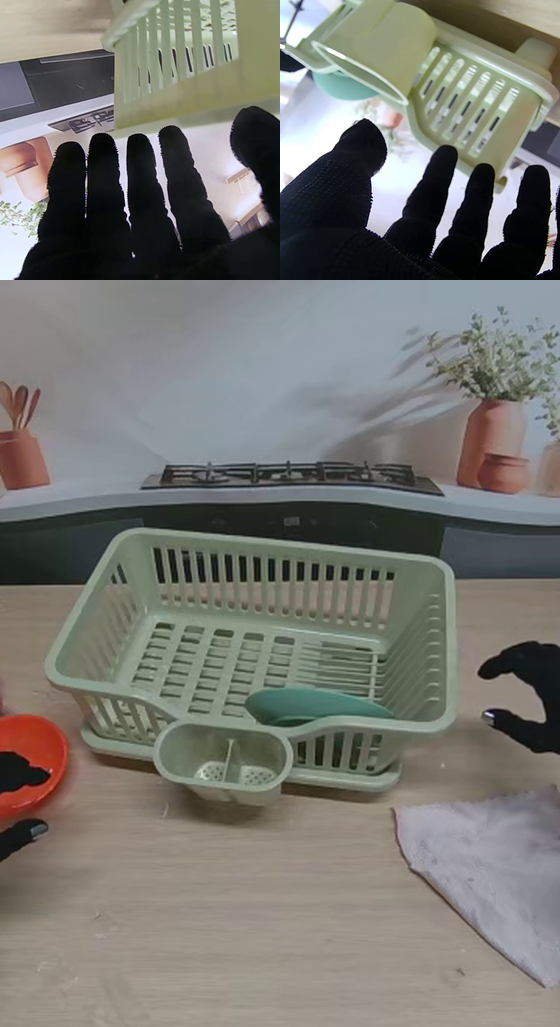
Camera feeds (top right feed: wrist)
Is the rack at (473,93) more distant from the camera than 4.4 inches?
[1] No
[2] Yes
2
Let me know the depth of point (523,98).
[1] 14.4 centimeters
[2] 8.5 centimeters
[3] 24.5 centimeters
3
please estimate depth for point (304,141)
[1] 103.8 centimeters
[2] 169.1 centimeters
1
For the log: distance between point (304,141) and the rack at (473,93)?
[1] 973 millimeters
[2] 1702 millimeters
1
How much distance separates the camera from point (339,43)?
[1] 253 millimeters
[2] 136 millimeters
1
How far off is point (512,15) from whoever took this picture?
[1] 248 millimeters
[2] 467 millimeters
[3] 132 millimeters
1
